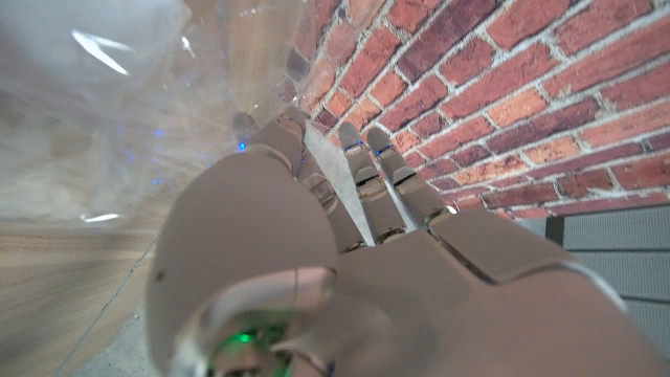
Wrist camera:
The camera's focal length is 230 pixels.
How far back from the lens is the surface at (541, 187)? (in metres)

approximately 0.594 metres

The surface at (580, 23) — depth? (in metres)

approximately 0.320 metres

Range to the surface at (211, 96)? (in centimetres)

approximately 30.6 centimetres

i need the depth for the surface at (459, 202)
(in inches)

approximately 31.2 inches

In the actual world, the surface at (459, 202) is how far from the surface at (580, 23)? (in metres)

approximately 0.539 metres

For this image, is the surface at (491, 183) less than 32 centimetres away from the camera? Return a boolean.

false

